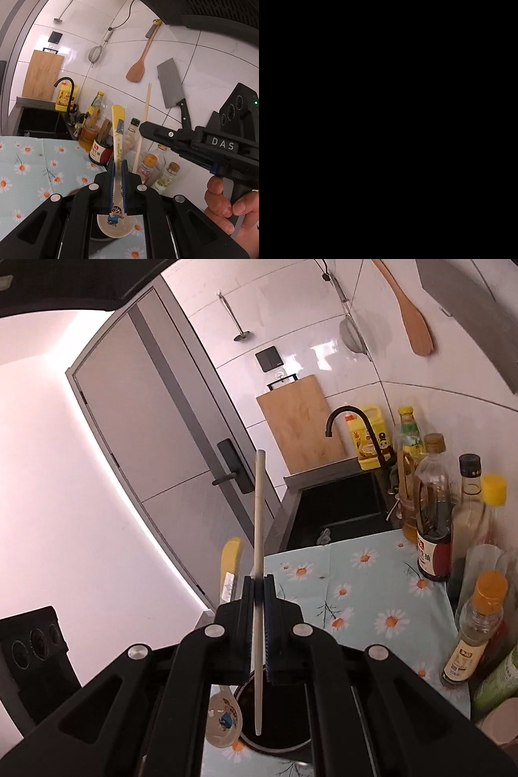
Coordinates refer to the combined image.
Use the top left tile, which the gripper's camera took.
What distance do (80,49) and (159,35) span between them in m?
0.631

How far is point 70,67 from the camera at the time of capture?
2.596ft

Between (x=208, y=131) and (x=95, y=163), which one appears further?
(x=95, y=163)

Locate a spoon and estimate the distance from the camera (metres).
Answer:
(117, 139), 0.133 metres

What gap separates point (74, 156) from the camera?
0.481 metres

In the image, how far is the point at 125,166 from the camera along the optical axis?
0.109m

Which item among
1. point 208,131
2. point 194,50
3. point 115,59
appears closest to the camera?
point 208,131

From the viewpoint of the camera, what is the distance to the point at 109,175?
0.097 metres

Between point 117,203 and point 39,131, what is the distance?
3.144ft

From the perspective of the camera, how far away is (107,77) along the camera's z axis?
68.8cm

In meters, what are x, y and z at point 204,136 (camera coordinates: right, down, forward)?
(0.065, 0.006, 0.092)

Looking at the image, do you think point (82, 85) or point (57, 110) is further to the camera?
point (82, 85)

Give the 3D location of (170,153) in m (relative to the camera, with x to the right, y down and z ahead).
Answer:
(0.136, 0.076, 0.385)

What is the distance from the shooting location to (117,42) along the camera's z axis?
658 millimetres

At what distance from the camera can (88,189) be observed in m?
0.071

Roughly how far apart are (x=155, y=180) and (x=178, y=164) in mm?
87

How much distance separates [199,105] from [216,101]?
2.29 inches

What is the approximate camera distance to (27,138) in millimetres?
404
